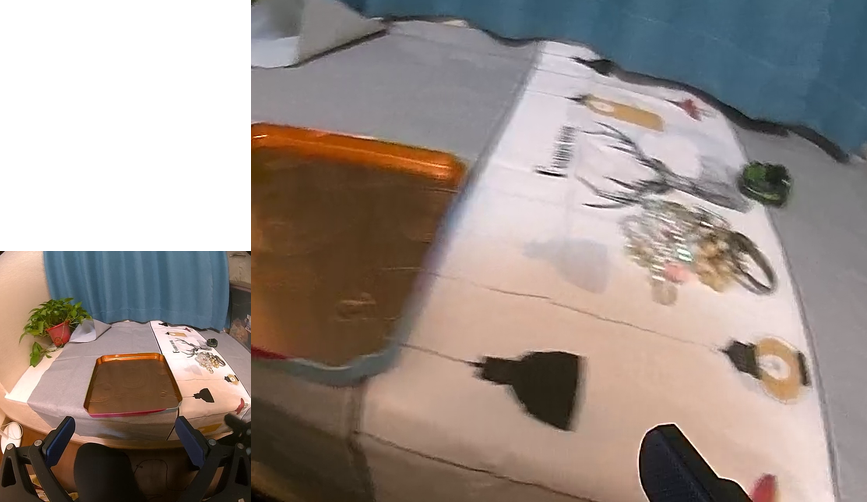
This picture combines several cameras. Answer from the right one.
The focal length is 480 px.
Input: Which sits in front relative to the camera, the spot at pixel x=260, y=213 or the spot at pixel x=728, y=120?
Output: the spot at pixel x=260, y=213
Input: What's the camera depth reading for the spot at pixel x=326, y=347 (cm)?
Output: about 26 centimetres
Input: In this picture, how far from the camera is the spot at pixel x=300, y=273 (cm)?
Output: about 30 centimetres
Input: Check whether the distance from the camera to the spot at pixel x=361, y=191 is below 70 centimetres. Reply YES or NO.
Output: YES
